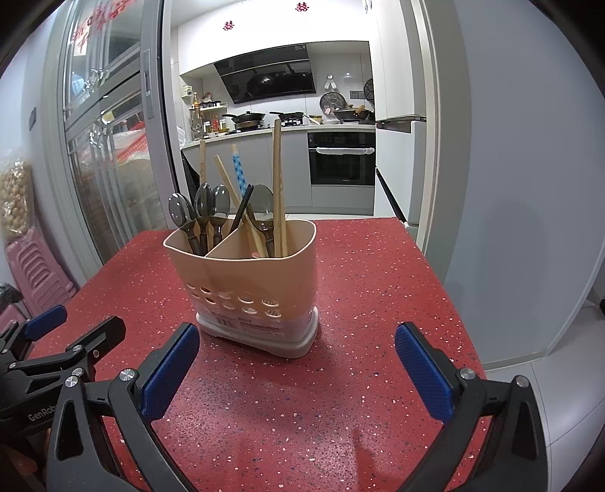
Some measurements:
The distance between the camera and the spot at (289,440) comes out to 6.3 inches.
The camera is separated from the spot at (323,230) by 19.8 inches.
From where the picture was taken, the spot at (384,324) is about 10.5 inches away.
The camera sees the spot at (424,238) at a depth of 16.6 inches.
